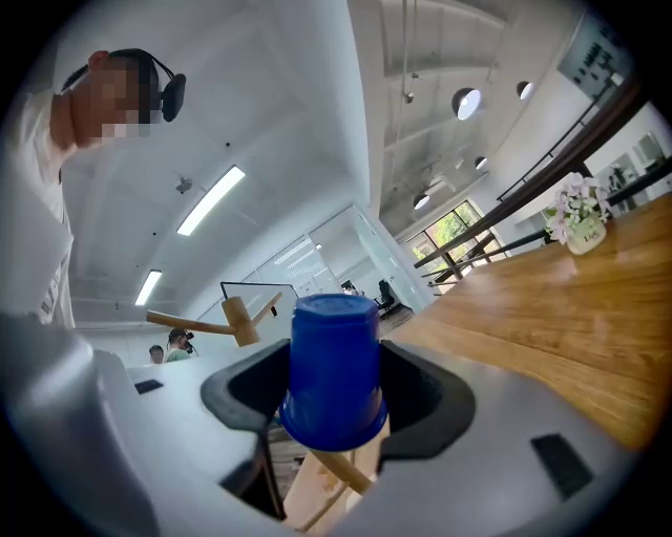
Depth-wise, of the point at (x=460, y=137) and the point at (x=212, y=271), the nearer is the point at (x=212, y=271).
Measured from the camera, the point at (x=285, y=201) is 9.2 ft away.
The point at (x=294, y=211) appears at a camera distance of 8.9 ft.
